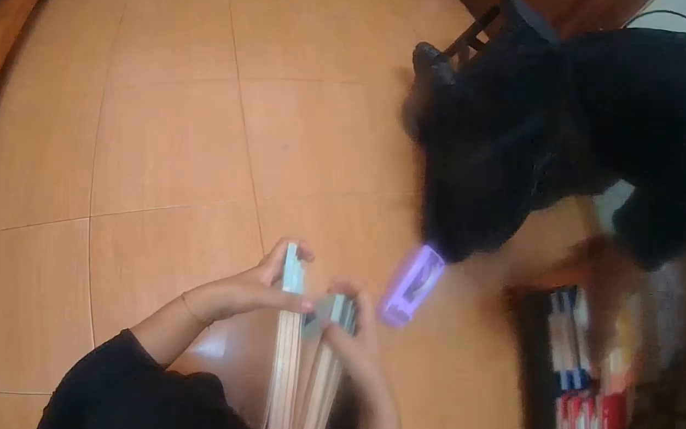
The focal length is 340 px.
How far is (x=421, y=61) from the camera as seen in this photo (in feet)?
3.175

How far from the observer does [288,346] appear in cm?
35.0

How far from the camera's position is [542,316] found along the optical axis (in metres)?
0.824

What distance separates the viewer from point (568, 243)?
974mm

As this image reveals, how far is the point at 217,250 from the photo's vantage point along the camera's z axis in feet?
2.307

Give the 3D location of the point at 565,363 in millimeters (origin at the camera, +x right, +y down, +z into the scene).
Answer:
(639, 380, 714)

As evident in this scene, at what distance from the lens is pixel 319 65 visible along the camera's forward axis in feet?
3.377

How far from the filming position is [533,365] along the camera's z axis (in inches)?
32.24

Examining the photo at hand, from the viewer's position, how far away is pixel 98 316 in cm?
53.5

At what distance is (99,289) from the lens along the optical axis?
0.557 metres

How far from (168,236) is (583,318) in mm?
1055

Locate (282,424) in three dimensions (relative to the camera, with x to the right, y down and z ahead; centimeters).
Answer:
(-5.9, 23.1, 31.4)

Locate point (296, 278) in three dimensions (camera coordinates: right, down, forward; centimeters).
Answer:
(-5.3, 7.4, 38.5)
